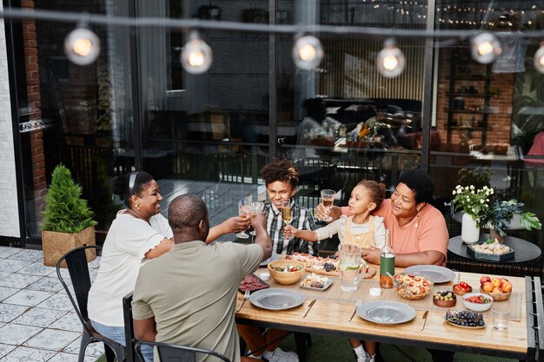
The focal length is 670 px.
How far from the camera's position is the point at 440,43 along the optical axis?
7.53 meters

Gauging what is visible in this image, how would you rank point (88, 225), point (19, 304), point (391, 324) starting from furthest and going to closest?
point (88, 225)
point (19, 304)
point (391, 324)

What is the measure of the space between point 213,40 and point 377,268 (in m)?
3.41

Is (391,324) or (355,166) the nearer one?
(391,324)

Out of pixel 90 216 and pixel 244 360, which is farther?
pixel 90 216

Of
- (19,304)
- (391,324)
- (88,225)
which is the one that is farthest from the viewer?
(88,225)

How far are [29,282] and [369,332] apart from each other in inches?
138

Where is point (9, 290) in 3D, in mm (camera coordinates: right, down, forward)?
(-2062, 859, 5246)

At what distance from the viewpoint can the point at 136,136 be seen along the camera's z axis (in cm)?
603

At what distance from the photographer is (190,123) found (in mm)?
6211

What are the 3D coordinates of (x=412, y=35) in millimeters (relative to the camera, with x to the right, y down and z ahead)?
(1236, -1286, 5891)

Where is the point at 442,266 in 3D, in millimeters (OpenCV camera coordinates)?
(952, 475, 3730)

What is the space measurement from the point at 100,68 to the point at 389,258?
150 inches

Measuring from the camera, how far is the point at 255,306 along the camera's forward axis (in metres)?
3.13

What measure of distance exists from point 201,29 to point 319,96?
1.33 metres

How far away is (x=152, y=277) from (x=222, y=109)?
3.68 m

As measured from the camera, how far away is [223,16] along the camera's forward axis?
6125 mm

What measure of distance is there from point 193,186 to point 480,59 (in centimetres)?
389

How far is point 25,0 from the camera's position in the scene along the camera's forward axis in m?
6.19

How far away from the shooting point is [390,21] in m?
6.50

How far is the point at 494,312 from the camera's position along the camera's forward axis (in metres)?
2.91

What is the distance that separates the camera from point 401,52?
6.41 metres

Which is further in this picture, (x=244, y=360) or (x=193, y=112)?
(x=193, y=112)
